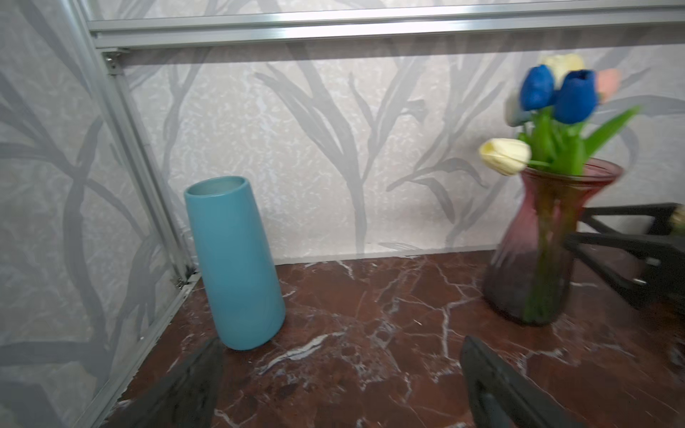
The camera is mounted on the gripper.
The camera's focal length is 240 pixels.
- Should the gripper move to the right or to the left in order to pull away from the blue tulip near [576, 100]?
= left
- If the gripper stays where it is, which is farther from its fingertips, the red vase near [531, 263] or the teal vase near [232, 244]?
= red vase
- With the blue tulip near [576, 100] as the fixed target, is the red vase near [531, 263] moved down or up in the image?
= up
